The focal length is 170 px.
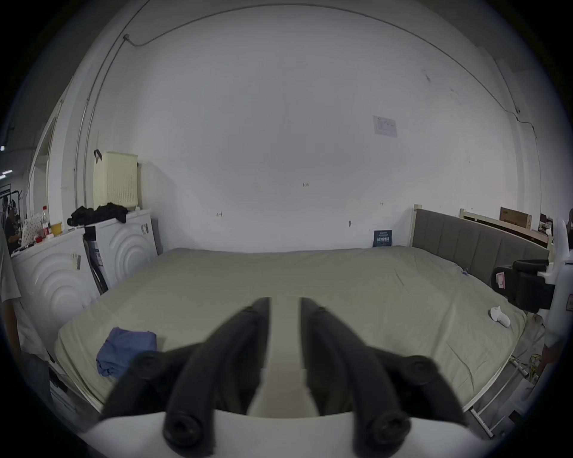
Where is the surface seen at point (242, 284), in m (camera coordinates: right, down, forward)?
(-0.205, 0.257, 0.746)

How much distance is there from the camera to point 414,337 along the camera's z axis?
36.1 centimetres

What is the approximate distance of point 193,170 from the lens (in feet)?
3.700

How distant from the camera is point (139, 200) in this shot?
3.748ft

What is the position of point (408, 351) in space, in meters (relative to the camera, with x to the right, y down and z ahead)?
(0.353, 0.353, 0.320)

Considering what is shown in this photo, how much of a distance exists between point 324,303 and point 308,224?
2.306 ft

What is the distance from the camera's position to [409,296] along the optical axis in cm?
56.3

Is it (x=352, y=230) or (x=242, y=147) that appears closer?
(x=242, y=147)

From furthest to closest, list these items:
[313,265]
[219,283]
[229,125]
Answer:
[229,125] > [313,265] > [219,283]

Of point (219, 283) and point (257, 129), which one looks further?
point (257, 129)

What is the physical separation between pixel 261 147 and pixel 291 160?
23.8cm

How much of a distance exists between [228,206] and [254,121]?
66.2 centimetres

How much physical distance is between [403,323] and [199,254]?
1.240 metres

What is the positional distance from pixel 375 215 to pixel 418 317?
921 mm

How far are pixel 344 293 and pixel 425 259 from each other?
69.1 cm

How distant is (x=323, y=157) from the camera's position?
112.3 centimetres

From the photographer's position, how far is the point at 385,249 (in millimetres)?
1134

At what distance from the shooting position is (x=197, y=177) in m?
1.141

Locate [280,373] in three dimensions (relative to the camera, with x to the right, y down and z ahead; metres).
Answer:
(-0.015, 0.357, 0.319)

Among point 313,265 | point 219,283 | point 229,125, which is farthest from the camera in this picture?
point 229,125

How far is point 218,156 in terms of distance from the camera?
1.108m

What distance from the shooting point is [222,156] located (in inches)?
43.72

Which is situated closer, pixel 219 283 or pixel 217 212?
pixel 219 283
